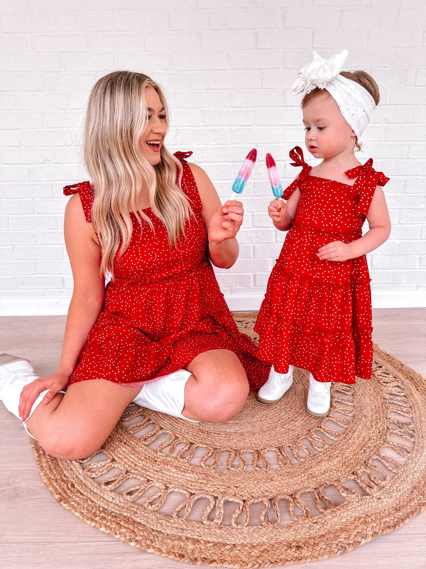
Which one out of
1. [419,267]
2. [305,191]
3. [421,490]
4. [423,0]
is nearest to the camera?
[421,490]

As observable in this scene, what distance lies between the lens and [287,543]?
1071 mm

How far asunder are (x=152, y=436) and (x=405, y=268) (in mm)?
1550

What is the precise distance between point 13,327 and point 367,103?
185 cm

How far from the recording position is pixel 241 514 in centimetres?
117

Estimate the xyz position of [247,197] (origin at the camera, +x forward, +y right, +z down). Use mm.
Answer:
(2127, 163, -409)

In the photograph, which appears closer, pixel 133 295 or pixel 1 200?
pixel 133 295

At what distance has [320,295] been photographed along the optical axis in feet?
4.56

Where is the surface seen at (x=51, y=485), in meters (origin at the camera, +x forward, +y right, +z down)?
(1.24, -0.45, 0.55)

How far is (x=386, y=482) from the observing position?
1230mm

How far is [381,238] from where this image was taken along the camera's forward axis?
52.6 inches

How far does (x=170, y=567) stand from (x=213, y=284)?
870mm

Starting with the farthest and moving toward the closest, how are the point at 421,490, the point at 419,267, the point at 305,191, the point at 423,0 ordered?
the point at 419,267, the point at 423,0, the point at 305,191, the point at 421,490

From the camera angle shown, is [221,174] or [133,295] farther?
[221,174]

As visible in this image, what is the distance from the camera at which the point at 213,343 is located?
150 cm

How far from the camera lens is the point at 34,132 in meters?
2.04

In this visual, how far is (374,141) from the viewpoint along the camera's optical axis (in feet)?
6.77

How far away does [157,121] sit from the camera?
1384 mm

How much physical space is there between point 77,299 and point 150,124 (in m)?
0.62

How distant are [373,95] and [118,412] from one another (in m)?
1.23

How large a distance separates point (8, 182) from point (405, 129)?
1854 mm

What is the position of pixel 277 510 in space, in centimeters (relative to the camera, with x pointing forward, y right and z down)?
(115, 17, 58)

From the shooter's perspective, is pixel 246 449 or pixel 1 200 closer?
pixel 246 449
